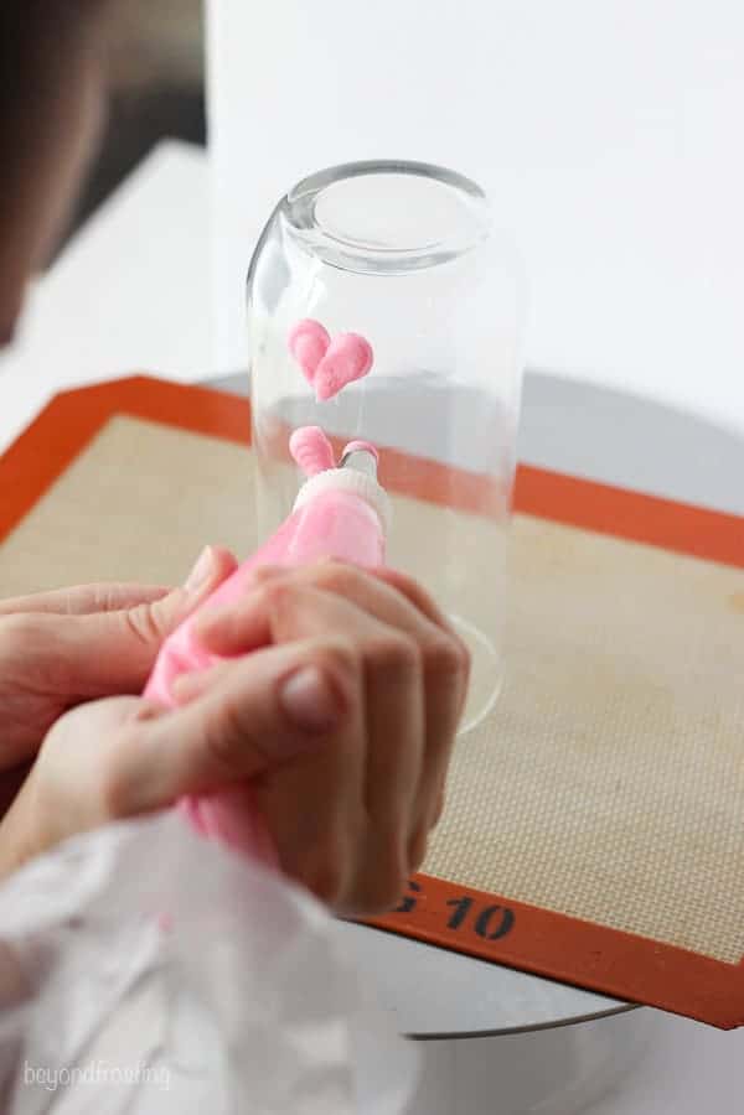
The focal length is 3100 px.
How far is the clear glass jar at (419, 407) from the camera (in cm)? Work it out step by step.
Opposite edges: (462, 174), (462, 732)
Real size ≈ 15.3 cm
Apparent size = 732 − 174 = 558 px
Distance from the camera = focal length × real size ÷ apparent size = 3100 × 15.3 ÷ 558 = 85.0 cm
